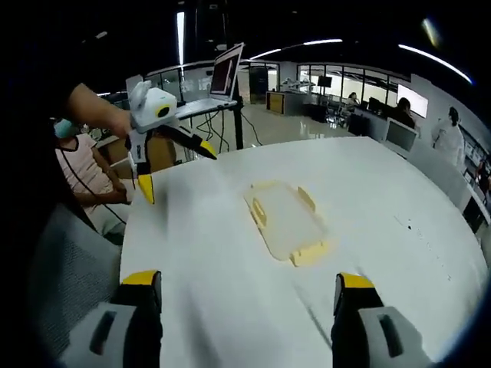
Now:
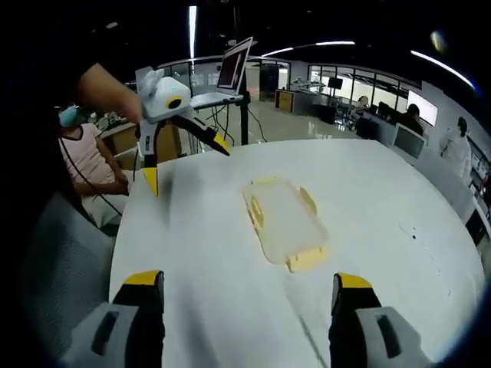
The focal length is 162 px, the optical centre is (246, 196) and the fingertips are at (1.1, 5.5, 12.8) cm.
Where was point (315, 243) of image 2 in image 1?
[316, 238]
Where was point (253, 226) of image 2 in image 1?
[256, 226]
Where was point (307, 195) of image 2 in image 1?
[305, 194]
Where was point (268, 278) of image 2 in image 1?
[272, 274]
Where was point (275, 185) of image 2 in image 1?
[275, 188]
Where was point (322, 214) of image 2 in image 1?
[321, 211]
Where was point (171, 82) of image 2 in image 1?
[158, 92]
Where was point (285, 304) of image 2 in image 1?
[293, 296]
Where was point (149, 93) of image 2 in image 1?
[139, 103]
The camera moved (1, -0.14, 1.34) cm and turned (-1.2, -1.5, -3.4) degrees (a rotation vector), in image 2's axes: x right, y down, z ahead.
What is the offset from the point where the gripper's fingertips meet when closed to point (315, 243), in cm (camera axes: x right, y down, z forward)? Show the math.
In image 1: (316, 238)
Lens distortion: small
Without the rotation = (316, 238) rotated by (1.2, 1.5, 3.4) degrees = (318, 239)
Parallax in y = 239 − 243 = -4 px, too small to triangulate
Depth ≈ 22.8 cm
Right of the camera ≈ 10.7 cm
Down from the camera ≈ 7.3 cm
From the fingertips = (right, down, depth) − fingertips = (10.7, 7.3, 22.8) − (1.1, 5.5, 12.8) = (9.6, 1.8, 10.0) cm
Between the fingers? no
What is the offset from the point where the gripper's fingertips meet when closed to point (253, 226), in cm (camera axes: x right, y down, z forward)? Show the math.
In image 1: (256, 226)
Lens distortion: small
Without the rotation = (256, 226) rotated by (1.2, 1.5, 3.4) degrees = (259, 223)
Parallax in x = 259 − 253 = 6 px, too small to triangulate
Depth ≈ 26.1 cm
Right of the camera = (x − centre x) × depth / focal length = (253 − 246) × 26.1 / 162 = 1.1 cm
Down from the camera = (y − centre y) × depth / focal length = (226 − 196) × 26.1 / 162 = 4.8 cm
From the fingertips = (right, down, depth) − fingertips = (1.1, 4.8, 26.1) − (1.1, 5.5, 12.8) = (0.0, -0.7, 13.3) cm
Between the fingers? no
